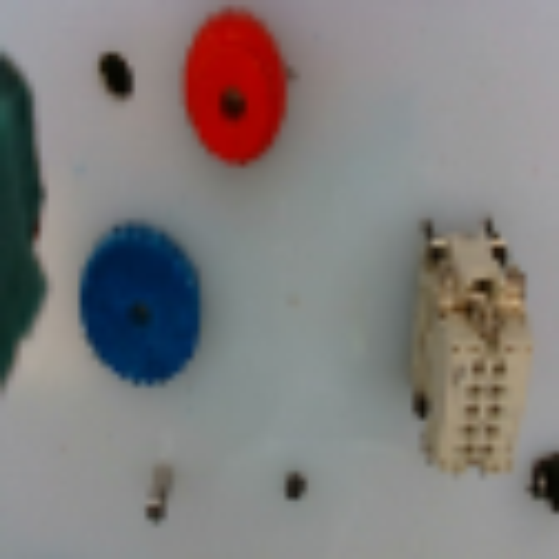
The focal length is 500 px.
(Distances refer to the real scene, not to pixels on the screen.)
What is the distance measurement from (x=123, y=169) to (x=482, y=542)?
0.444 m

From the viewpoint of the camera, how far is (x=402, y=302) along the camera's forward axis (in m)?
0.365

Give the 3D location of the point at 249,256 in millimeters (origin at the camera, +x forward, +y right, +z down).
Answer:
(357, -24, -17)

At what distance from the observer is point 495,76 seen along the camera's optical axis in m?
0.305

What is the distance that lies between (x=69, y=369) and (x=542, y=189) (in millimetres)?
409

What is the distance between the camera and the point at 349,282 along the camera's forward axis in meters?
0.360

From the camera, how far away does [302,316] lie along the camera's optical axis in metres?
0.369

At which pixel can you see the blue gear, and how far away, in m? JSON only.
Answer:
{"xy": [136, 296], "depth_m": 0.378}

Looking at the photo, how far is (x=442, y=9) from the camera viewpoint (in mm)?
295

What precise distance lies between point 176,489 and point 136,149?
301 millimetres

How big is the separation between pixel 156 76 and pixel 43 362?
26.5cm

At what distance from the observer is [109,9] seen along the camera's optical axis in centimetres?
32.4

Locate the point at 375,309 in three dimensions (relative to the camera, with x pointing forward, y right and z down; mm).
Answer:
(367, 69, 22)

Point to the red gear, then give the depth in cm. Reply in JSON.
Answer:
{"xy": [229, 83], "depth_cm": 30.0}

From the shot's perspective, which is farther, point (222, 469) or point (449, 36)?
point (222, 469)

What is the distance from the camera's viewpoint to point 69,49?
34.3 centimetres

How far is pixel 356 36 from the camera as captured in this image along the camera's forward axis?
1.002ft
